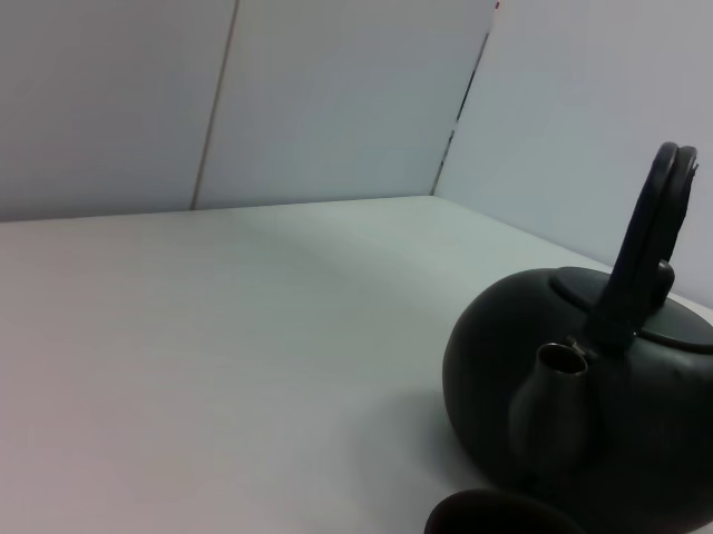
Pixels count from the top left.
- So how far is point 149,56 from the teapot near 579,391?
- The distance is about 13.9 inches.
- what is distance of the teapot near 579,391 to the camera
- I'd estimate 8.5 inches.
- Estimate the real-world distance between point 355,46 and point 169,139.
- 8.2 inches
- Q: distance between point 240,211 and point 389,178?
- They're about 9.5 inches apart.
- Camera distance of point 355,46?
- Estimated at 23.9 inches.
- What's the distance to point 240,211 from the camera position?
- Depth: 22.2 inches.
